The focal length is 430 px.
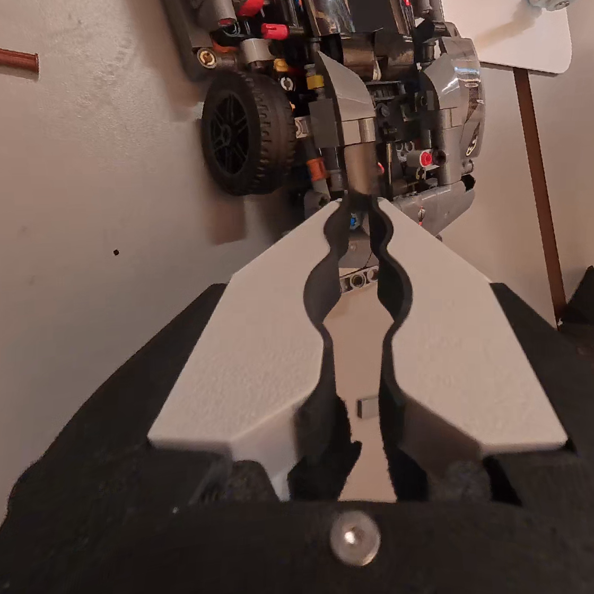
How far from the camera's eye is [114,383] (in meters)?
0.08

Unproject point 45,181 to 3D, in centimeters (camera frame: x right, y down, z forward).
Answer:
(-7.8, -3.8, 14.5)

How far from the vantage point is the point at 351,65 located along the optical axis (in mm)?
147

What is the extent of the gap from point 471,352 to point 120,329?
0.12m

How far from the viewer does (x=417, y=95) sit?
0.17m

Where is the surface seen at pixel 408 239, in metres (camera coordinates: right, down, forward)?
(0.029, -0.015, 0.105)

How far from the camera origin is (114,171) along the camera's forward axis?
0.15m

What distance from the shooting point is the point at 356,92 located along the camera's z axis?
0.14 meters

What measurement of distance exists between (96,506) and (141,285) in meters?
0.10

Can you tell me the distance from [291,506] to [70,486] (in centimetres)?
3.1

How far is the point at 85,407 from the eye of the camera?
0.251ft

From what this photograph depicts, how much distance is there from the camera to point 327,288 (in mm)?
102

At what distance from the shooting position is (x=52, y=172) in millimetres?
145

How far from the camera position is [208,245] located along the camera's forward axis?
0.17 metres

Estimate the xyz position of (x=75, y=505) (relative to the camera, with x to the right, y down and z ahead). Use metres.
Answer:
(-0.028, 0.026, 0.065)
